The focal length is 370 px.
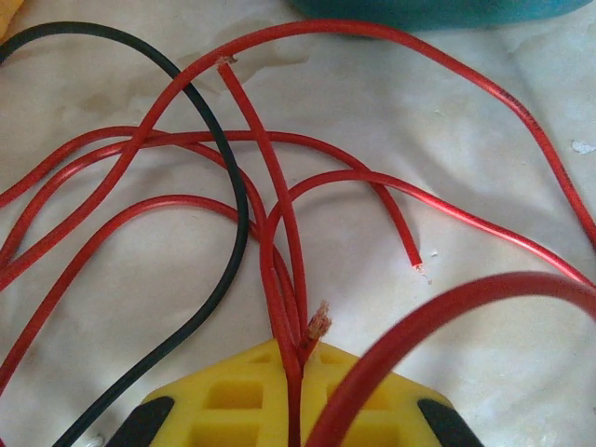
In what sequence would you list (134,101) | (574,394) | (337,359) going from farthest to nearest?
1. (134,101)
2. (574,394)
3. (337,359)

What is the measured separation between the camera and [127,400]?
0.093 m

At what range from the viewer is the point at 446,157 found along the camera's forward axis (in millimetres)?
124

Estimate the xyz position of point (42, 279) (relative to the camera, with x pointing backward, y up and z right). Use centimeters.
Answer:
(-10.1, -1.5, -7.0)

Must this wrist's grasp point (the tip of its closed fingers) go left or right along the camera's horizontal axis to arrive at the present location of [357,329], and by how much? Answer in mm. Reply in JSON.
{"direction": "right", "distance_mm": 18}

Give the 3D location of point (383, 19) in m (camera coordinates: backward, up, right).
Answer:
(-0.130, 0.074, 0.033)

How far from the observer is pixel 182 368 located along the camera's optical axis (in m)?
0.096

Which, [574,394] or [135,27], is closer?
[574,394]

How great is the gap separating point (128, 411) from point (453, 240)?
0.104m

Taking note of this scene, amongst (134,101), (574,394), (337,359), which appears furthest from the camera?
(134,101)

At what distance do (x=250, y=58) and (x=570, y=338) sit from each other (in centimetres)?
13.7

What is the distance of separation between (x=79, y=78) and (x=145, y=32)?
2.9 cm

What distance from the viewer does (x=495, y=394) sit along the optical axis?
3.93 inches

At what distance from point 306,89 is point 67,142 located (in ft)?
0.262

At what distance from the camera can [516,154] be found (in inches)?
4.97

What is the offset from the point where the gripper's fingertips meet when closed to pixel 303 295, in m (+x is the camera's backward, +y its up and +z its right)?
(-0.004, 0.016, 0.002)

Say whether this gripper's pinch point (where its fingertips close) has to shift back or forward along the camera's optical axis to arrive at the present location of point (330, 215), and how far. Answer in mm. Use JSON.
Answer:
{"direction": "forward", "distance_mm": 20}

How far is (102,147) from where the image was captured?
11.2 cm

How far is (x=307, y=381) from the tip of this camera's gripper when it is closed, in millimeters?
25

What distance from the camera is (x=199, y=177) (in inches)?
4.51

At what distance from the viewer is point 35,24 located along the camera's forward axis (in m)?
0.130

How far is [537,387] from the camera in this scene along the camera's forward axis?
10.1 centimetres

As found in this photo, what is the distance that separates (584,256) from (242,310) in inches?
4.27

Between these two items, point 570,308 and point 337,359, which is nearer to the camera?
point 337,359

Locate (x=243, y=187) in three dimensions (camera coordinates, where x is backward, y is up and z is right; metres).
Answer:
(-0.109, 0.012, -0.014)

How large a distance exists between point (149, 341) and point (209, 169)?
53mm
